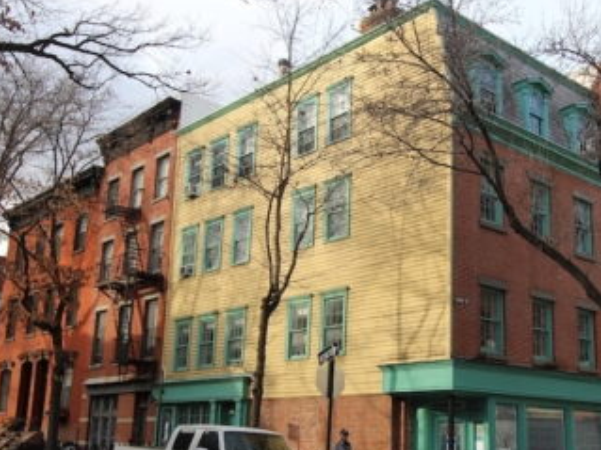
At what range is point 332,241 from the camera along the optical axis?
23923 mm

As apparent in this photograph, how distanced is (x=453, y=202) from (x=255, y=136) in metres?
9.41

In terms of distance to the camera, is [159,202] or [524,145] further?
[159,202]

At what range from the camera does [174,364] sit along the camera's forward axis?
2960 centimetres

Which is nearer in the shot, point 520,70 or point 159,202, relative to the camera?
point 520,70

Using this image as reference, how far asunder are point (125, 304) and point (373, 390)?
14.4 m

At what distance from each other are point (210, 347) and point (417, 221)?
33.1ft

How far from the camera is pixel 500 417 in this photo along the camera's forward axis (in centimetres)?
2011

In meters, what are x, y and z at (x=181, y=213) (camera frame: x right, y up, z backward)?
(-4.41, 0.41, -31.08)

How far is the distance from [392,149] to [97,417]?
18.9m

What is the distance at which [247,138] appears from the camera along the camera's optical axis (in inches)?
1113

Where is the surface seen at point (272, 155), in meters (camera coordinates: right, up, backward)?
(-0.89, 2.24, -26.56)

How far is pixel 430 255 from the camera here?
67.8ft

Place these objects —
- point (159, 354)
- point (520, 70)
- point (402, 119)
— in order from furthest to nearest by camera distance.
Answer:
point (159, 354), point (520, 70), point (402, 119)

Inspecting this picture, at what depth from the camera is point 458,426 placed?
66.3 ft

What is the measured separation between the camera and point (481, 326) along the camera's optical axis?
20.4 meters

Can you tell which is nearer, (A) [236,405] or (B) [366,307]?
(B) [366,307]

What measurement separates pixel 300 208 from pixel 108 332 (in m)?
12.4

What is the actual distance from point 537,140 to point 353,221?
575cm

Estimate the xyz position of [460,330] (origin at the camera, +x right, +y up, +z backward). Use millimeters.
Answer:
(3911, -2576, -19630)

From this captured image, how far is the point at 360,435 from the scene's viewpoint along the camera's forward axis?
21.4 m

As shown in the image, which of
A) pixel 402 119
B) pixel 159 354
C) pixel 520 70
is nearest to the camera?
pixel 402 119

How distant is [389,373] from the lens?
2064 centimetres
